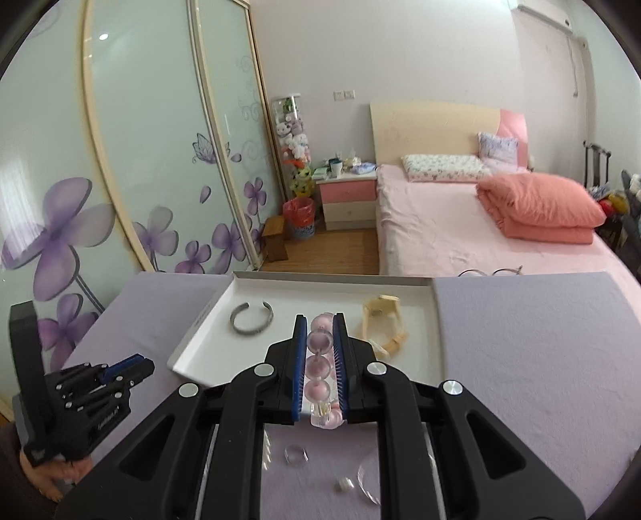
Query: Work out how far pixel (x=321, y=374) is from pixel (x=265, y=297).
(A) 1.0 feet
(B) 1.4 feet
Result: (A)
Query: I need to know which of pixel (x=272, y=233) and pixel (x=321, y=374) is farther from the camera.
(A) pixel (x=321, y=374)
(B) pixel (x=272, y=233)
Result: (B)
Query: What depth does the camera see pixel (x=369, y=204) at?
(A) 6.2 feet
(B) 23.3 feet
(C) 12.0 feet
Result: (A)
